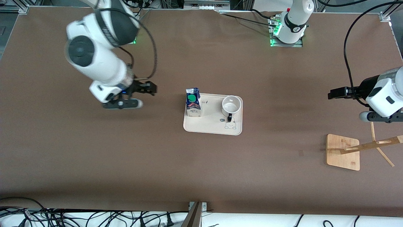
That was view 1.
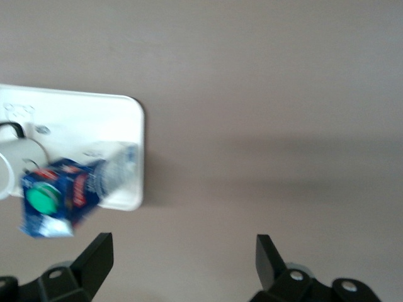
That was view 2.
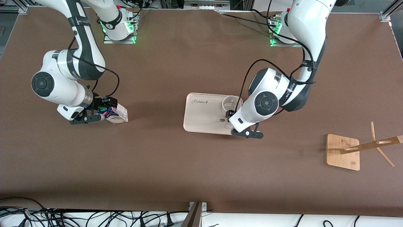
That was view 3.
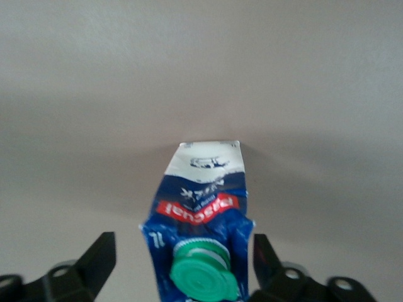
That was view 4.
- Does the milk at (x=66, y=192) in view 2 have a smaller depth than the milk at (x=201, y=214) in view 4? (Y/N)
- N.
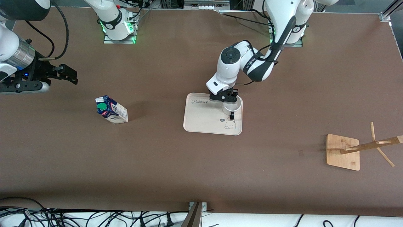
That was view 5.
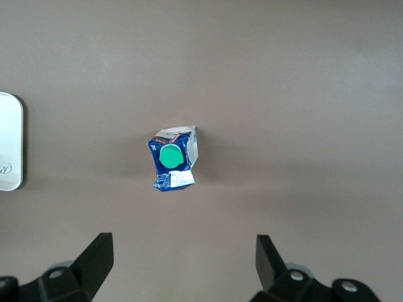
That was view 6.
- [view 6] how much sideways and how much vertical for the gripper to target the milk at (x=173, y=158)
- Left by 1.1 inches and up by 1.1 inches.
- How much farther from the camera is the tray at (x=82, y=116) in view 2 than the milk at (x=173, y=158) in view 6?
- 4.2 inches.
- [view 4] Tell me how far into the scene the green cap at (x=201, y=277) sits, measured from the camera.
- Approx. 4.6 inches.
